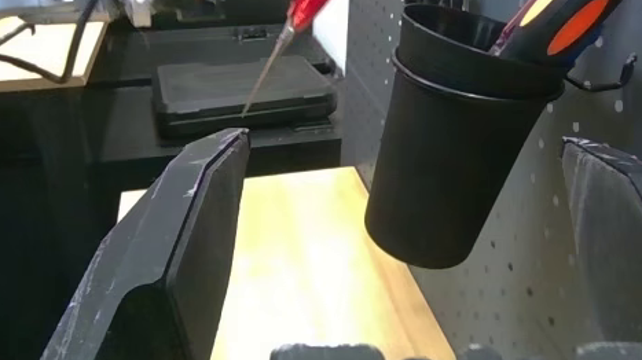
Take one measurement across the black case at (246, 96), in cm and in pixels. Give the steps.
True size ~ 32.8 cm
Edges: (154, 103), (334, 90)
Size in pixels = sqrt((334 - 154)**2 + (103 - 90)**2) = 180 px
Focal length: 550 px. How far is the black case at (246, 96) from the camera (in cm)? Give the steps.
Depth = focal length * true size / size in pixels = 550 * 32.8 / 180 = 100.2 cm
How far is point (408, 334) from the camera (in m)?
0.486
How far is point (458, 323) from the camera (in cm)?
46.0
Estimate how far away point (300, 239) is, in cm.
58.9
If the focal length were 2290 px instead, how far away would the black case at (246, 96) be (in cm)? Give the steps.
Depth = focal length * true size / size in pixels = 2290 * 32.8 / 180 = 417.3 cm
